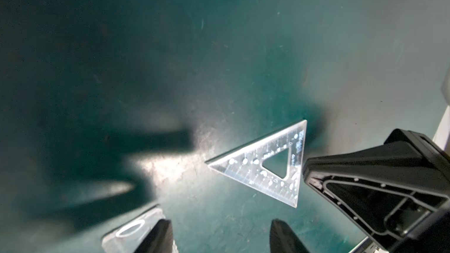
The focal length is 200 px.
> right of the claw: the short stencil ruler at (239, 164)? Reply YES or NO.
YES
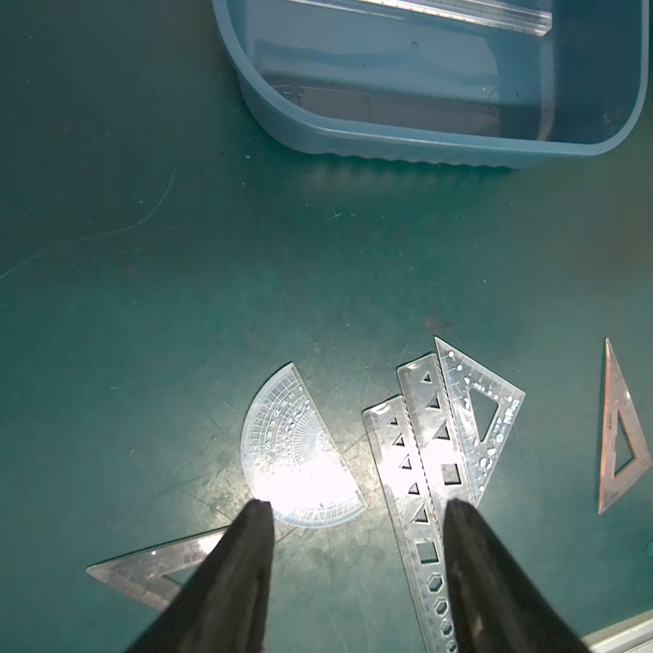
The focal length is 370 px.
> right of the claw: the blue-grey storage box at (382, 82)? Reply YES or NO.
YES
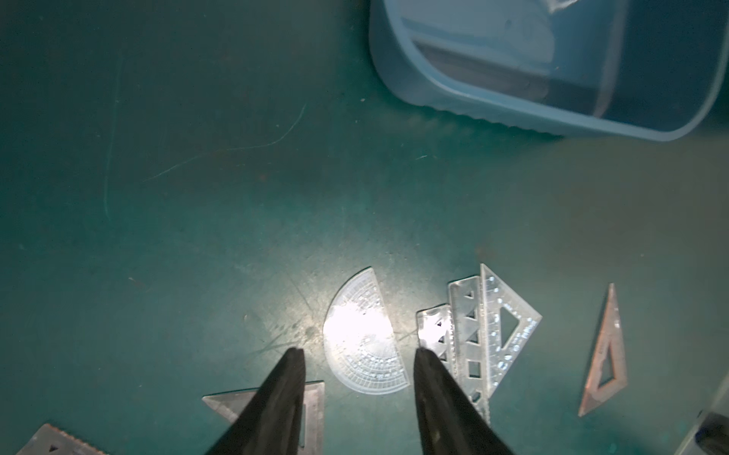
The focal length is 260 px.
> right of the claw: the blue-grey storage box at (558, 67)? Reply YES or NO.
YES
